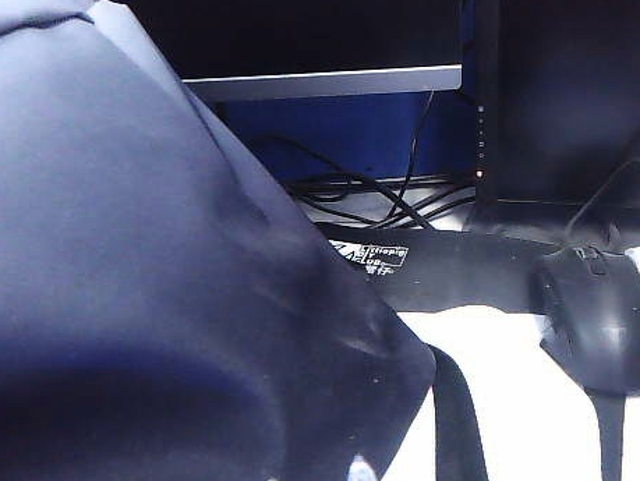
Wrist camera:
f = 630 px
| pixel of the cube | No cube in this image. |
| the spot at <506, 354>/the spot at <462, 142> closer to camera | The spot at <506, 354>. |
